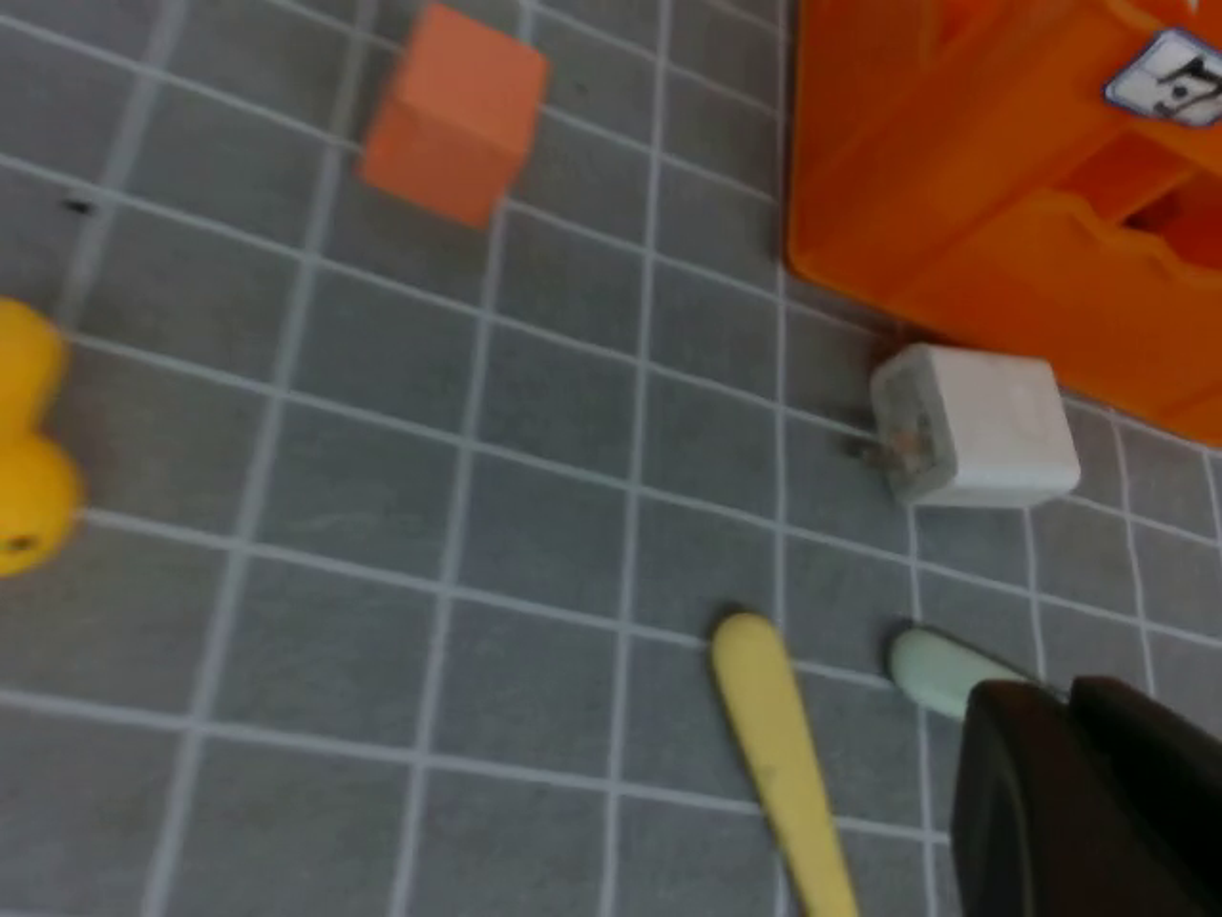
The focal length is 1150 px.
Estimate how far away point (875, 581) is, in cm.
34.9
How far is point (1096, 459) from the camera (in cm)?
42.1
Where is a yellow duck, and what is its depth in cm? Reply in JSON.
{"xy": [29, 449], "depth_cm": 22.3}
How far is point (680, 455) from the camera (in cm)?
33.3
